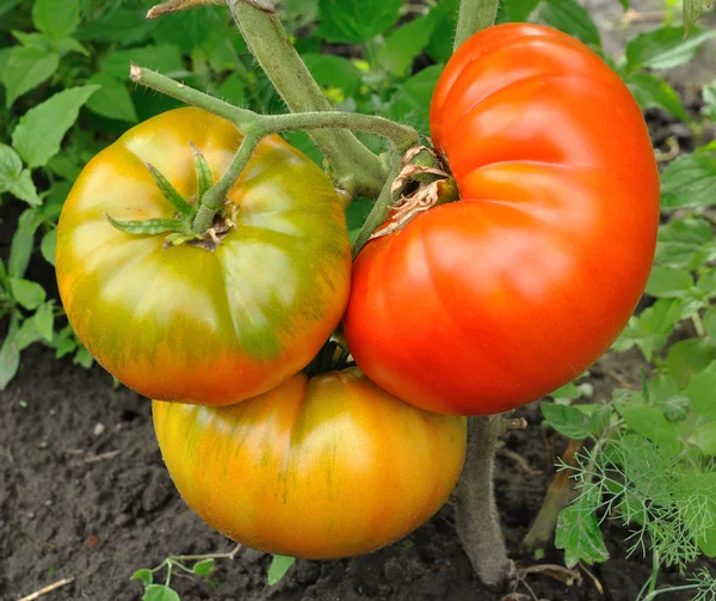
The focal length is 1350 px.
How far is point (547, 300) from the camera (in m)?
0.360
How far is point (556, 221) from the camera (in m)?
0.360
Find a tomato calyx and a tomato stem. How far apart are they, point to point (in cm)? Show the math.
Tomato calyx: at (180, 212), depth ~ 36.7 cm
Tomato stem: at (481, 503), depth ~ 46.2 cm
Offset in the image plane ~ 13.0 cm
Depth offset = 46.2 - 36.7 = 9.5 cm
Distance = sqrt(offset in the image plane**2 + depth offset**2) = sqrt(13.0**2 + 9.5**2) = 16.1 cm
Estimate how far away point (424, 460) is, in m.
0.409
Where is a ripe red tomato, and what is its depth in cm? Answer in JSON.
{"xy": [513, 232], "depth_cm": 36.0}
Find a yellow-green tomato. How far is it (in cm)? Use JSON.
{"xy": [314, 464], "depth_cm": 39.8}
